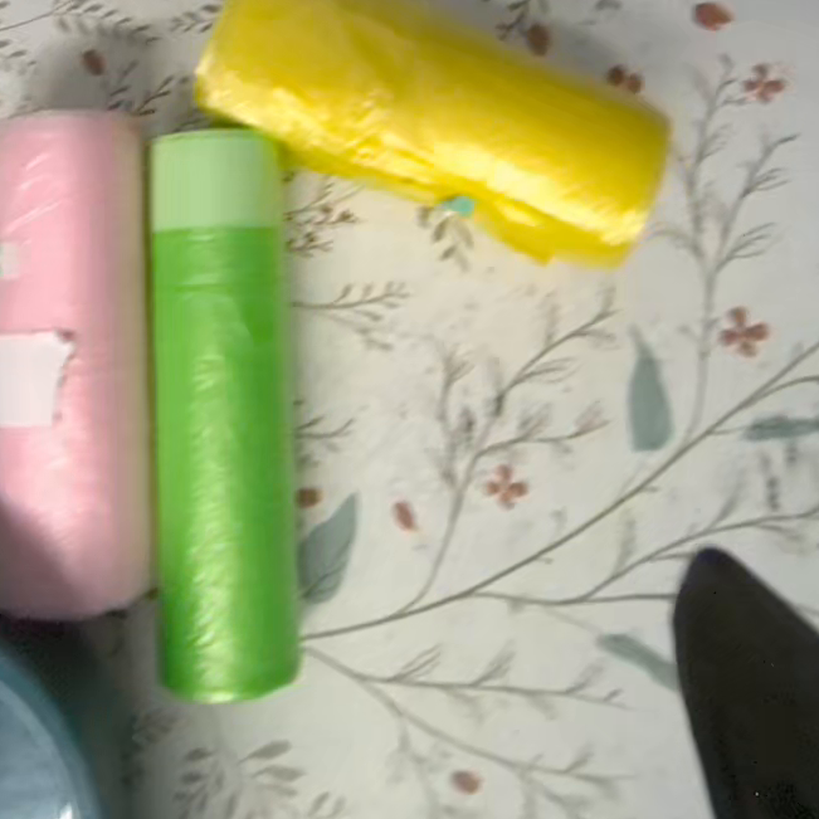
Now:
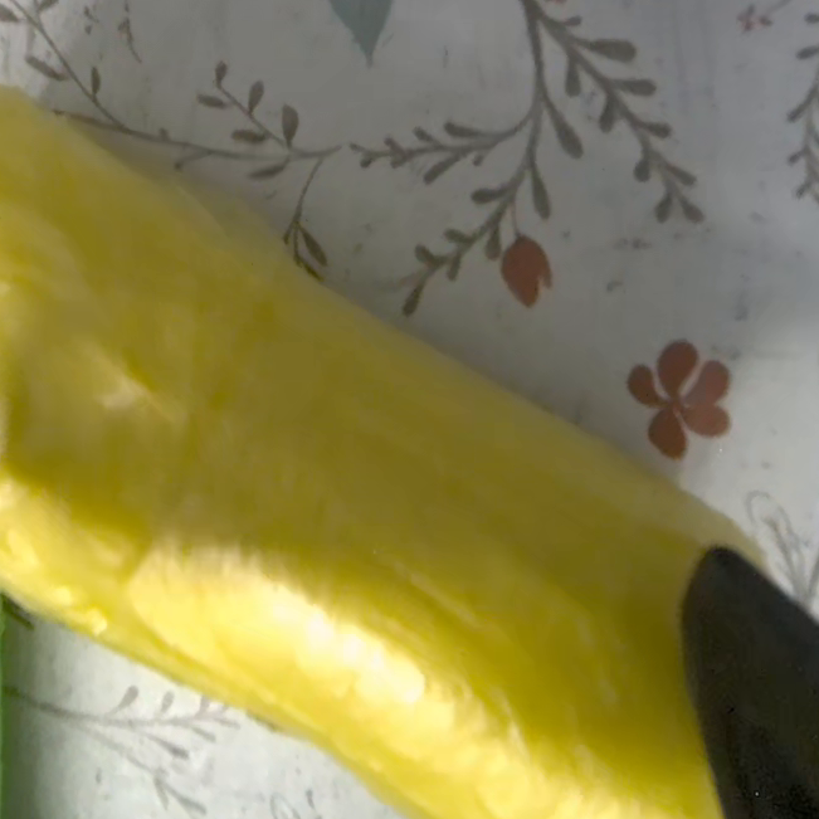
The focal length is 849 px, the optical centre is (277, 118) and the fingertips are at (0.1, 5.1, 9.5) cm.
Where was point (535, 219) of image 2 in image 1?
[540, 14]
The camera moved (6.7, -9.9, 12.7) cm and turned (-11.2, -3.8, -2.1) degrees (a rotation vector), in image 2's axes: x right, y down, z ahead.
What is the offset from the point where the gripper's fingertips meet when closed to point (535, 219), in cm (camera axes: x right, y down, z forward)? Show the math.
Match in image 1: (540, 14)
Lens distortion: small
With the camera's turn undone = (540, 14) rotated by (11.2, 3.8, 2.1) degrees = (624, -154)
Disparity in y = -154 - 219 = -373 px
Pixels from centre = -154 - 118 = -272 px
Depth = (focal length × move down - pixels from centre × move ahead) / disparity = (849 × (-9.9) - (-272) × 12.7) / (-373) = (-8405.1 - (-3454.4)) / (-373) = -4950.7 / (-373) = 13.3 cm
Right of the camera = (x - centre x) × depth / focal length = (535 - 277) × 13.3 / 849 = 4.0 cm
Down from the camera = (y - centre y) × depth / focal length = (219 - 118) × 13.3 / 849 = 1.6 cm
From the fingertips = (right, down, depth) - fingertips = (4.0, 1.6, 13.3) - (0.1, 5.1, 9.5) = (3.9, -3.5, 3.8) cm
Between the fingers? no
